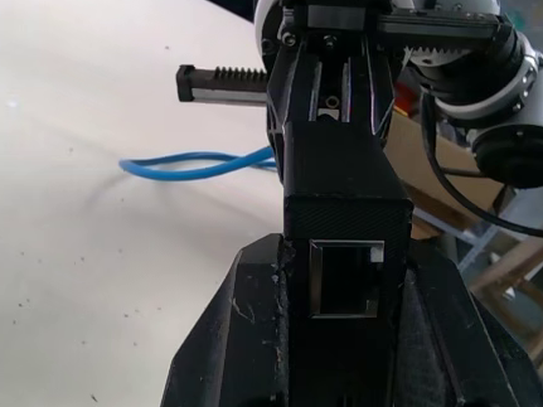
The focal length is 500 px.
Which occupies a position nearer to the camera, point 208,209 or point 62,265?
point 62,265

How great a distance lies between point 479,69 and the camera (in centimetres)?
29.1

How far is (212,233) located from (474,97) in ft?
0.600

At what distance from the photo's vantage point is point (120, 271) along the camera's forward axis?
0.847ft

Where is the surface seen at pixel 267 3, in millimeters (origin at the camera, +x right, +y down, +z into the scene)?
(-1, -74, 186)

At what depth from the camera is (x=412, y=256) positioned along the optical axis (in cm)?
8.3

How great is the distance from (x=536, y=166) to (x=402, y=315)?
0.931 feet

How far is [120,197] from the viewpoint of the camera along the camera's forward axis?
0.304 metres

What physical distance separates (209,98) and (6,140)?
16.5 centimetres

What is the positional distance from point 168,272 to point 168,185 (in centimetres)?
8.0

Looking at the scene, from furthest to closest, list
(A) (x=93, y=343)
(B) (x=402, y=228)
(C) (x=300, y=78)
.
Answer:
(A) (x=93, y=343) → (C) (x=300, y=78) → (B) (x=402, y=228)

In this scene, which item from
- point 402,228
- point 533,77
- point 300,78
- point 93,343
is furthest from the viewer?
point 533,77

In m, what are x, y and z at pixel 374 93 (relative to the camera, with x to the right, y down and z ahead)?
(0.031, -0.033, 0.149)

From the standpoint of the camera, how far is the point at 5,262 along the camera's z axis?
0.234 metres

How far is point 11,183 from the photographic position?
27.7cm

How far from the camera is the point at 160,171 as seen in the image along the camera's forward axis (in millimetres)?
332

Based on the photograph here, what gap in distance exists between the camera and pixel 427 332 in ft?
0.221

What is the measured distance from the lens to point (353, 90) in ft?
0.491

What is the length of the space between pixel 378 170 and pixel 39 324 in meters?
0.184

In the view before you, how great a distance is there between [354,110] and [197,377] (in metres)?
0.101

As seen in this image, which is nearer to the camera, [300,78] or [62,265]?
[300,78]

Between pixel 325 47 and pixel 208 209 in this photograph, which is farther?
pixel 208 209

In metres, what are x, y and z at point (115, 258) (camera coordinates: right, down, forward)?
(-0.082, 0.029, 0.264)
